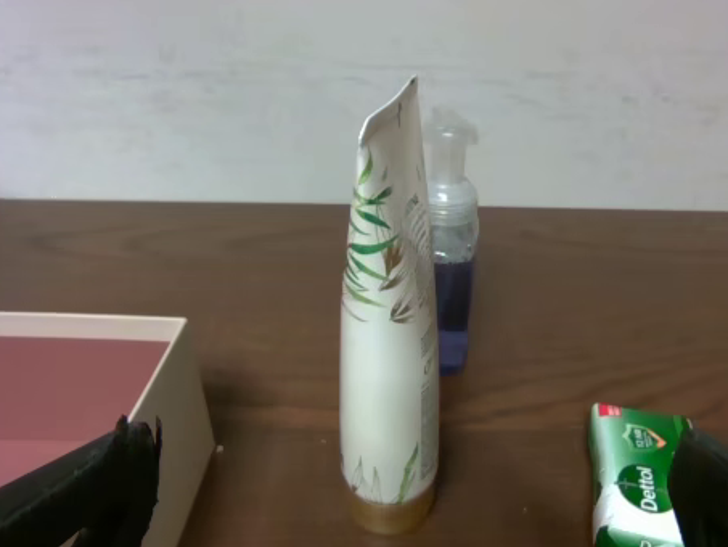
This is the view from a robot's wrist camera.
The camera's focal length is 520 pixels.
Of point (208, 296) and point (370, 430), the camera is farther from point (208, 296).
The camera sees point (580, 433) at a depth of 31.3 cm.
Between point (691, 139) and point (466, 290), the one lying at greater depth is point (691, 139).
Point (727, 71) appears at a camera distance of 51.9 cm.
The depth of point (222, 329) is 41.2 cm.
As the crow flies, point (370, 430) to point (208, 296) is 26.3 cm.
